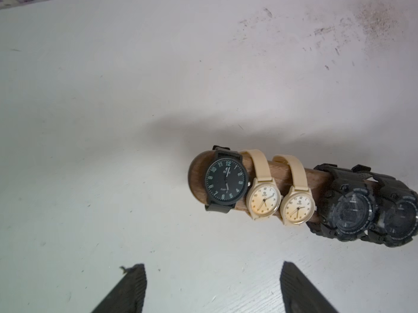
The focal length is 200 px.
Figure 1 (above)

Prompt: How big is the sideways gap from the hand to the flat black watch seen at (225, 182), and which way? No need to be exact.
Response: 1 centimetre to the right, approximately.

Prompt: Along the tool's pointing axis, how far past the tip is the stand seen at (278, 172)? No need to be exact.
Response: I'd say 10 centimetres.

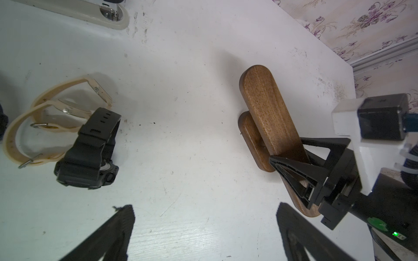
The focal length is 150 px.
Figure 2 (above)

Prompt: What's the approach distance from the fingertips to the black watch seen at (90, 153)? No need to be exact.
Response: Roughly 5 centimetres ahead of the tips.

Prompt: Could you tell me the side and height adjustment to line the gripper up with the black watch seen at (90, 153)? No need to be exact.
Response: Jog 10 centimetres to the left and 1 centimetre up.

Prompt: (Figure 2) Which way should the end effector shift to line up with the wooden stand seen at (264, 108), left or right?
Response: For the wooden stand seen at (264, 108), it's right.

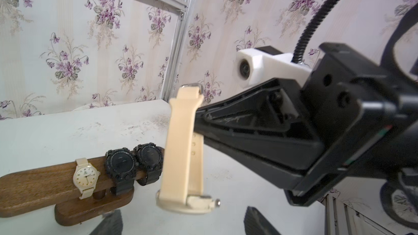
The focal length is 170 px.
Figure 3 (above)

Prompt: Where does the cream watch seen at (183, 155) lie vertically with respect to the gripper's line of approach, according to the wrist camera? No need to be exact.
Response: A correction of 4 centimetres up.

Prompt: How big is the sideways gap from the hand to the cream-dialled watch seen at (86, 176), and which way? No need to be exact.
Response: Roughly 14 centimetres to the left.

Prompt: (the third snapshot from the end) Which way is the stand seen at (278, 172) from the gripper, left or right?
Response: My answer: right.

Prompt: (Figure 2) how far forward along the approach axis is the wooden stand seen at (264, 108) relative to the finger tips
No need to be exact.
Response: That'd be 15 centimetres.

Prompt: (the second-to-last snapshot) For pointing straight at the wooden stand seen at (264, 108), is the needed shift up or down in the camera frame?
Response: That's a move up.

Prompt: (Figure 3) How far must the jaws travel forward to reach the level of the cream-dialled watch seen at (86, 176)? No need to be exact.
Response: It's 12 centimetres.

